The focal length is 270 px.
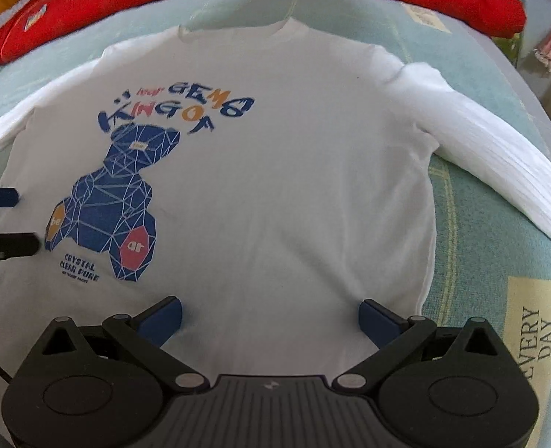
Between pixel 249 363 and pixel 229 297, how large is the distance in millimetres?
35

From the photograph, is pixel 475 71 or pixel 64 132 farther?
pixel 475 71

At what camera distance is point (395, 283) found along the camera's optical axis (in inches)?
5.35

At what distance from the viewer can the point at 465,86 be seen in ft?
0.774

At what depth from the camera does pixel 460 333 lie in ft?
0.226

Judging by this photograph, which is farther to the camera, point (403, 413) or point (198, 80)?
point (198, 80)

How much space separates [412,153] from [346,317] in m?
0.119

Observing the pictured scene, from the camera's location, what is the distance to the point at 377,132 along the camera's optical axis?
0.182m

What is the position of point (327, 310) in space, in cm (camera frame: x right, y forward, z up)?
(2.6, 13.2, -4.3)

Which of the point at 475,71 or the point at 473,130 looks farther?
the point at 475,71

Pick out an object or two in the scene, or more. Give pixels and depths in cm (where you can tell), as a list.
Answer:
- long red cushion (465,6)
- bedsheet (502,250): 14.4 cm
- white long-sleeved shirt (299,176): 16.5 cm

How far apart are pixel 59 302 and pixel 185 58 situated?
0.249 metres

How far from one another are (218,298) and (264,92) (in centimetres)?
15.9

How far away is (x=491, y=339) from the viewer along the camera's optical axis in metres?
0.062

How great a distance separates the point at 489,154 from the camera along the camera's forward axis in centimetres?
17.9

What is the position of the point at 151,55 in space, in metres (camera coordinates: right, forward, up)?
(-0.142, 0.249, 0.196)

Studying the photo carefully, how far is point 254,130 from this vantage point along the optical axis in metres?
0.182

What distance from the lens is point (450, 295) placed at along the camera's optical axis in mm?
134
